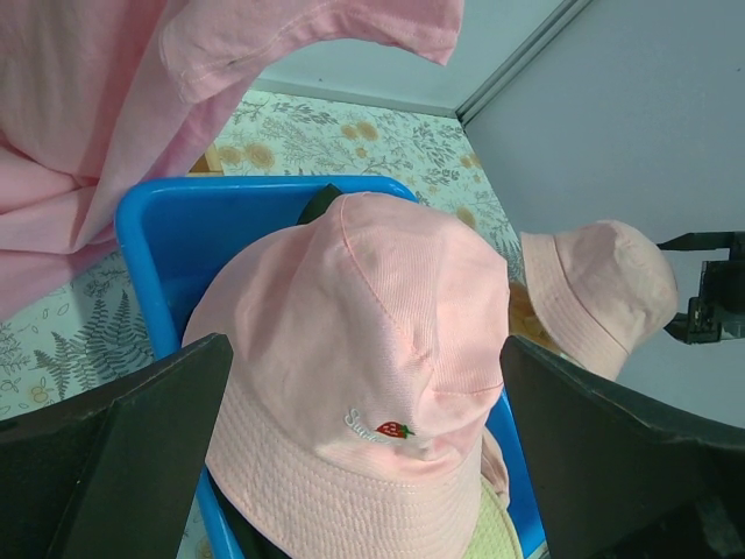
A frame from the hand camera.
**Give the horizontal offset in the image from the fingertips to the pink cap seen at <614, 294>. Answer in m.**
Looks like 0.266 m to the right.

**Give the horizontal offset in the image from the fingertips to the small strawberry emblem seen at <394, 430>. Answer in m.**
Looks like 0.013 m to the right.

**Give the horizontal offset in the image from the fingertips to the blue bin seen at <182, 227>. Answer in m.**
Looks like 0.163 m to the left.

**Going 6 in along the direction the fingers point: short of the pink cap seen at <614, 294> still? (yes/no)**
yes

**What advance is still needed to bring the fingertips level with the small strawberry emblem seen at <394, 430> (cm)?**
0.8 cm forward.

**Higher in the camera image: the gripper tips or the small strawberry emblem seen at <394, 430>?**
The gripper tips are higher in the camera image.

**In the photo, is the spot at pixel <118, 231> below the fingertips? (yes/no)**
No.

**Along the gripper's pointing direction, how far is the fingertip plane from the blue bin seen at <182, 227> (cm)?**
Still 20.8 cm.

